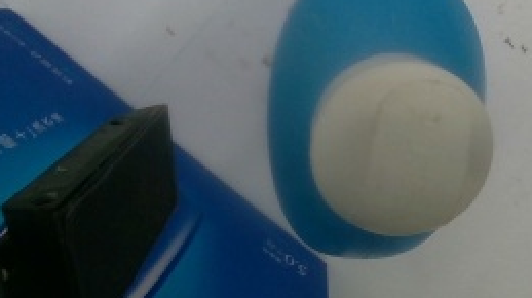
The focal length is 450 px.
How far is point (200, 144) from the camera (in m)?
0.275
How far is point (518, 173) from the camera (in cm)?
28.6
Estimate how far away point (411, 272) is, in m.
0.301
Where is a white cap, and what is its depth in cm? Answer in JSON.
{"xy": [401, 146], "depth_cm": 7.1}
